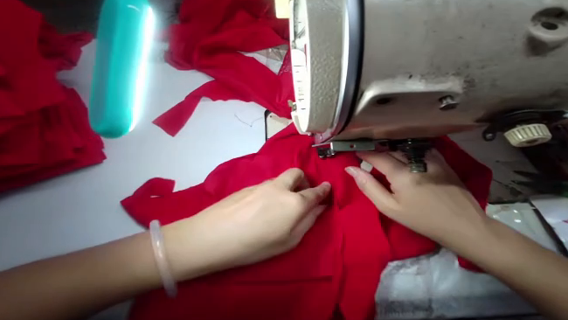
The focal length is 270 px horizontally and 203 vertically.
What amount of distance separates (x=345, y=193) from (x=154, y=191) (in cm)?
20.1

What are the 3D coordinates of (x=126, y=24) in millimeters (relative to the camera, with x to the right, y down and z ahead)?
(-59, -67, 98)

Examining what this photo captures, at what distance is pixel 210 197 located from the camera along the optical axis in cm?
28.2

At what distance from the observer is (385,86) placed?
4.03 inches

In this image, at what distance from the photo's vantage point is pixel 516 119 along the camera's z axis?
0.12 m

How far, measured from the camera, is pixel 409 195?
9.01 inches

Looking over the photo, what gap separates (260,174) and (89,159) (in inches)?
7.69

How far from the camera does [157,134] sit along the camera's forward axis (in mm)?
345

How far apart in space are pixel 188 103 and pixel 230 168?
0.14 metres

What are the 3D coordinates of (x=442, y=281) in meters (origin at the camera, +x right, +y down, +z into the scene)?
(0.145, 0.147, 0.259)

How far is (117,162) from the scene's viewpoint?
1.071ft

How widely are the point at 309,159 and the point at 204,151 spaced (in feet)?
0.41

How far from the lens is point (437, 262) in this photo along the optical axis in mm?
265

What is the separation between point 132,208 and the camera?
0.28 metres

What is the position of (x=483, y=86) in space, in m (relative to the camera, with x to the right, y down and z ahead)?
(0.081, -0.039, 0.106)

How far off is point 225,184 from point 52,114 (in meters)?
0.20

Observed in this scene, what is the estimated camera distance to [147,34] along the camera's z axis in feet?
1.40
